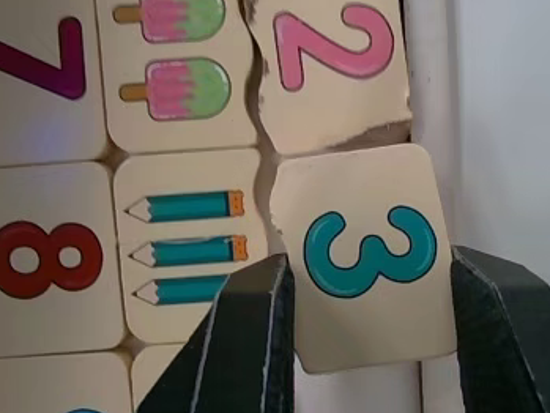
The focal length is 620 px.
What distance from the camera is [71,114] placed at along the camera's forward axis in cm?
11.4

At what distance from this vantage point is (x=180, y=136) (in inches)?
4.47

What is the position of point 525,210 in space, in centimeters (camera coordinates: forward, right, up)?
(11.5, 4.8, -0.1)

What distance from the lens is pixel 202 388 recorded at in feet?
0.223

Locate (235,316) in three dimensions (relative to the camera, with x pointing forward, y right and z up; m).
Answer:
(0.079, -0.005, -0.014)

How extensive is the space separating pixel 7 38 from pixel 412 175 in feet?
0.252

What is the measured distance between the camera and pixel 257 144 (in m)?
0.113

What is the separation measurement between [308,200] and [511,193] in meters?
0.043

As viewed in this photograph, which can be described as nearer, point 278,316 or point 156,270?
point 278,316

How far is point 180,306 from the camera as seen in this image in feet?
0.379

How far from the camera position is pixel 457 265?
0.303ft

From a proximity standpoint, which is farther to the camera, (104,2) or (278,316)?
(104,2)

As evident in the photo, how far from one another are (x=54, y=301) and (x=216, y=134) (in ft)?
0.143

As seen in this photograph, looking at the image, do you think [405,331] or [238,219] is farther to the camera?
[238,219]

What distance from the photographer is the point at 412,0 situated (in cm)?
11.0

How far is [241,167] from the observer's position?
0.113m

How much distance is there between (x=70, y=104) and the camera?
11.4 centimetres

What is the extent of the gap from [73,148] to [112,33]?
2.2 centimetres

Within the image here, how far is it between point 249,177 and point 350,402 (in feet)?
0.155

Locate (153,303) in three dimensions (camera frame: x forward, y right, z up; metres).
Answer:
(0.115, -0.023, -0.018)

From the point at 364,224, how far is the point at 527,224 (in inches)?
1.55
